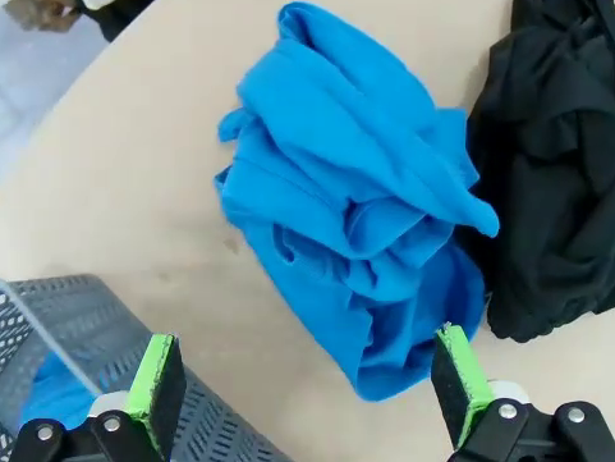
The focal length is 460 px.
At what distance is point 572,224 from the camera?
0.870ft

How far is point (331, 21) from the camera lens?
235 millimetres

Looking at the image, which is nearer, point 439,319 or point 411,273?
point 411,273

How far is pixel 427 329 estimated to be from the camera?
0.30m

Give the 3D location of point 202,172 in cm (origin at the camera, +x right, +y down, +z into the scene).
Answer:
(-7.8, -4.3, 34.0)

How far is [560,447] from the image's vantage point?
88 mm

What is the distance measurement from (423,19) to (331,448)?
0.35 meters

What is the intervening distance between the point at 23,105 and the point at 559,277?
148.1 centimetres

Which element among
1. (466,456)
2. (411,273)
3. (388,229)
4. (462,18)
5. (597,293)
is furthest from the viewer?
(462,18)

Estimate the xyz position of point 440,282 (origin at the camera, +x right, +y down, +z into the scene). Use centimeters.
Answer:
(9.2, 3.6, 31.3)

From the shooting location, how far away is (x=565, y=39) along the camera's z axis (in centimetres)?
25.8

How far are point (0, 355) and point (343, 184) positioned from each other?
0.31m

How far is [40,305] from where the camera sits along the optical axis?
0.24 meters

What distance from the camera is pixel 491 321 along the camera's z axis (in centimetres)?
27.8

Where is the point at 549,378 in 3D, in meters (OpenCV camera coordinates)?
(0.204, 0.128, 0.347)

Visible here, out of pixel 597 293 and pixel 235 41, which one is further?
pixel 235 41

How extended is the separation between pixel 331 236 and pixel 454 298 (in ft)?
0.45

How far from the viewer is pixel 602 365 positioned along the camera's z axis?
34.6 cm

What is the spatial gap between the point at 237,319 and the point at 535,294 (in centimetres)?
21.2

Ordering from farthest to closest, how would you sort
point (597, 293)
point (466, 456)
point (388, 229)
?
1. point (597, 293)
2. point (388, 229)
3. point (466, 456)

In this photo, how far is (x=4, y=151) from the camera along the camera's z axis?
4.063 ft

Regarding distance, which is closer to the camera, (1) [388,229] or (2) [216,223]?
(1) [388,229]

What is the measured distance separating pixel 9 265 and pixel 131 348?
0.16m
